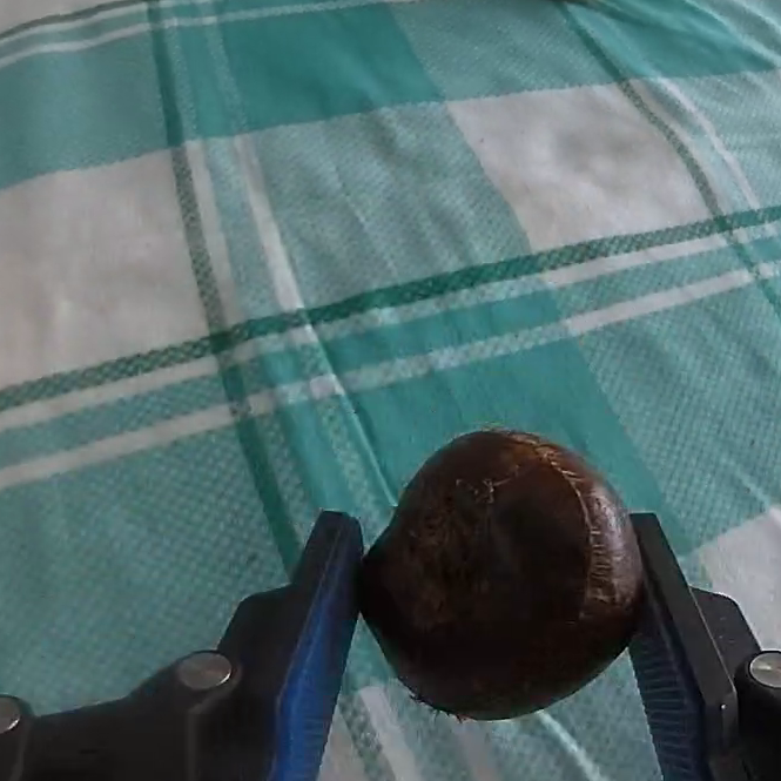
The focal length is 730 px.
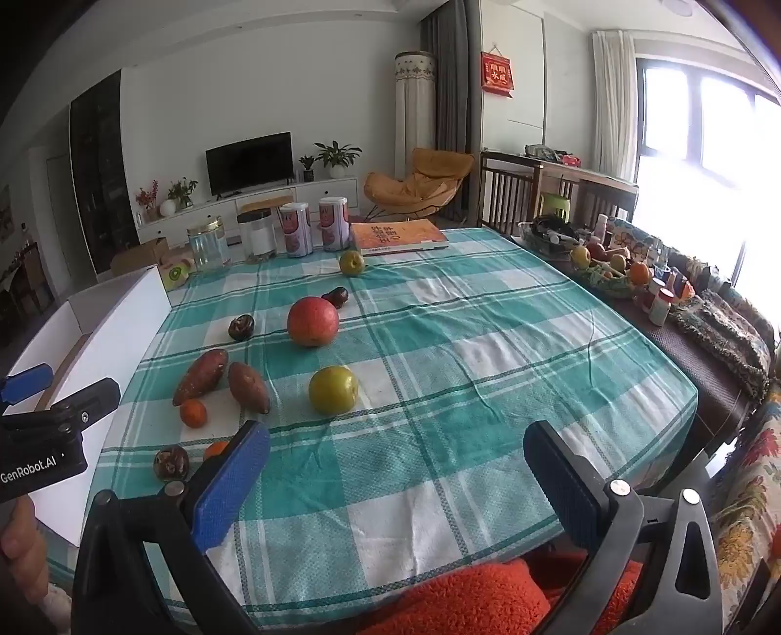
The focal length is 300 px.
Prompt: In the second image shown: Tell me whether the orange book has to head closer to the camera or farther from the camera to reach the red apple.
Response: Closer.

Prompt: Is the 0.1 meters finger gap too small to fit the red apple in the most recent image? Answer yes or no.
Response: No.

